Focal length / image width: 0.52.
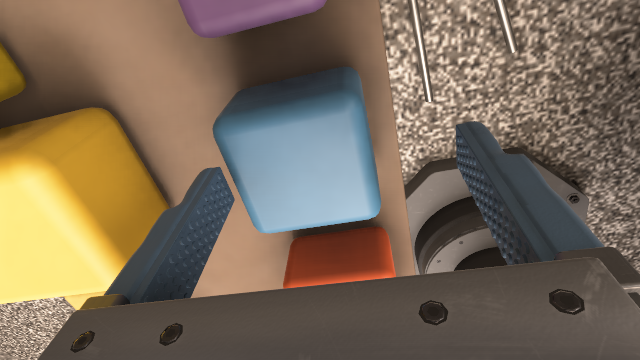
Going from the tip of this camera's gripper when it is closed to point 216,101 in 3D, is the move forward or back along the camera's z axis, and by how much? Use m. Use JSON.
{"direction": "forward", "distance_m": 0.042}

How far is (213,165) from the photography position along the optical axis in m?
0.220

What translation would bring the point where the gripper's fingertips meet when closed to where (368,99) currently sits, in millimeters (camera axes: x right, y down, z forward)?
(20, -38, 35)

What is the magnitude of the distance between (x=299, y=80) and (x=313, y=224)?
0.239ft

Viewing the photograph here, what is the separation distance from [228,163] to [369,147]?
66 millimetres

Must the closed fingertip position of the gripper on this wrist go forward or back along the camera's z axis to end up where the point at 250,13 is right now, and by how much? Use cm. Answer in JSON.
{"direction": "back", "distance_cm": 2.1}

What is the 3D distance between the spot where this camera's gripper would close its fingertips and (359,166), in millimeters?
11

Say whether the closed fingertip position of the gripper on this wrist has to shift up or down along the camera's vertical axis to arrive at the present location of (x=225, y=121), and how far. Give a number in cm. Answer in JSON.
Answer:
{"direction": "up", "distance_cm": 1.9}

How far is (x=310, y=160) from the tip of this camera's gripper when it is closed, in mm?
11

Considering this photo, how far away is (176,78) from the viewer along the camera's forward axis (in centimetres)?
19.0

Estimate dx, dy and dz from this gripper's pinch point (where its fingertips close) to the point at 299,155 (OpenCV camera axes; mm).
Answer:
(-16, -4, 0)

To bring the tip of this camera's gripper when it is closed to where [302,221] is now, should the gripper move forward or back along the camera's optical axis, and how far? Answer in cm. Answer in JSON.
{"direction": "forward", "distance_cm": 2.2}

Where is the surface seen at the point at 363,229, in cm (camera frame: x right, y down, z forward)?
(3.0, 3.4, 23.4)

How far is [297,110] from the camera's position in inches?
5.70

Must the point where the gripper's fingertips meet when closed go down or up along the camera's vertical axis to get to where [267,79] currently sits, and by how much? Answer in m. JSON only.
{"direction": "up", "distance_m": 0.048}

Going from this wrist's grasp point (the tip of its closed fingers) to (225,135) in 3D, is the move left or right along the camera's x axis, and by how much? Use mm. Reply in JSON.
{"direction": "left", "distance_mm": 48}

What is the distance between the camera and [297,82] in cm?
16.8

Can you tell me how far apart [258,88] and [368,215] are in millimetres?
86

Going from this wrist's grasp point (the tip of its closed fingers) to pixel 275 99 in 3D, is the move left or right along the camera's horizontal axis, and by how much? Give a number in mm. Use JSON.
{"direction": "left", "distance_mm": 27}

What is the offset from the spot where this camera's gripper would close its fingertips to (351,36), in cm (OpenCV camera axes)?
(0.9, -6.5, 1.8)
